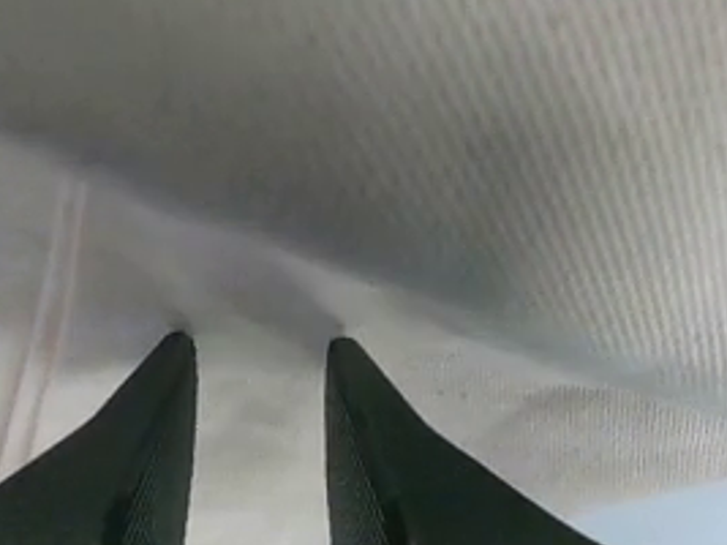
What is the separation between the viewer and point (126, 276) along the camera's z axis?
0.464ft

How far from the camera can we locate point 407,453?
0.101 m

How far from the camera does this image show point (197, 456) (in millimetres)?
174

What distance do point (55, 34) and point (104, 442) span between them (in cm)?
4.0

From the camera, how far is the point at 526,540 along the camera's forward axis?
81 millimetres

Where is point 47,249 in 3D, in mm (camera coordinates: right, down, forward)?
(-41, -3, 134)

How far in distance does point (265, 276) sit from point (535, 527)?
0.070 metres

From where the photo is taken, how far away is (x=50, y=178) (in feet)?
0.412

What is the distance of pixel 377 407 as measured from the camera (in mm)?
115

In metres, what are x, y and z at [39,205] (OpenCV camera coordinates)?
(-0.040, -0.008, 0.128)

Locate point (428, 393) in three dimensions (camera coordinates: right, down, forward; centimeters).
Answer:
(1.0, 1.9, 17.0)

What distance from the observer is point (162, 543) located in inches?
4.16

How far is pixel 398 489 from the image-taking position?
92 millimetres

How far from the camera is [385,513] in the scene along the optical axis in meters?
0.088
